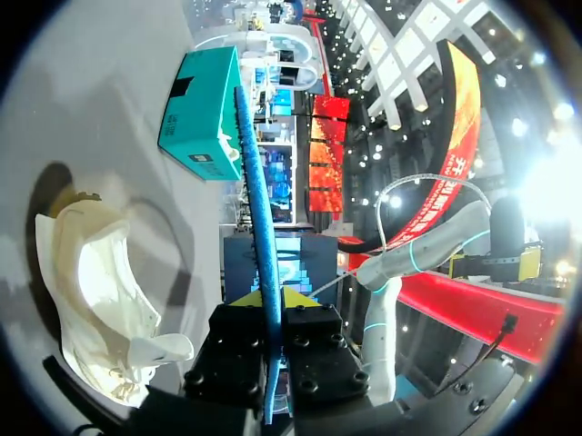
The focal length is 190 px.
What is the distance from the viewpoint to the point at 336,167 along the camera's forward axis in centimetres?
731.7

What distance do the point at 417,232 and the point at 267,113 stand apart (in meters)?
6.132

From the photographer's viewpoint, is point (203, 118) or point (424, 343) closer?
point (203, 118)

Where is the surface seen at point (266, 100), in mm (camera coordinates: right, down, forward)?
(-560, -3914, 5639)

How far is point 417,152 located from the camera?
169.17 inches

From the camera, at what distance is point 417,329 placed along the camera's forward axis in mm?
3778

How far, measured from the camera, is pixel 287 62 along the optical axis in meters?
4.801

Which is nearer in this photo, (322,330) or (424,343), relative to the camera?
(322,330)

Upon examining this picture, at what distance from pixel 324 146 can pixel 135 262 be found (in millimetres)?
7736

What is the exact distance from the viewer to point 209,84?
0.333m

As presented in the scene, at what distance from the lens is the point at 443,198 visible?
326.9cm

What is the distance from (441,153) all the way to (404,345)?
5647 millimetres

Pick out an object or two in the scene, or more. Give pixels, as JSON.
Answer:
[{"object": "insole", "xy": [256, 208]}, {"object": "shoe", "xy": [91, 301]}]

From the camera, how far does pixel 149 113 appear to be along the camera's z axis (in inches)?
10.56

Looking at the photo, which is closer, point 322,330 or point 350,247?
point 322,330

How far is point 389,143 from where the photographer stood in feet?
17.785

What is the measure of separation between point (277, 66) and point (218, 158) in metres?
6.461

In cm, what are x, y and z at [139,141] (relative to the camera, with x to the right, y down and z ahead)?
(-26.1, -13.7, 25.7)
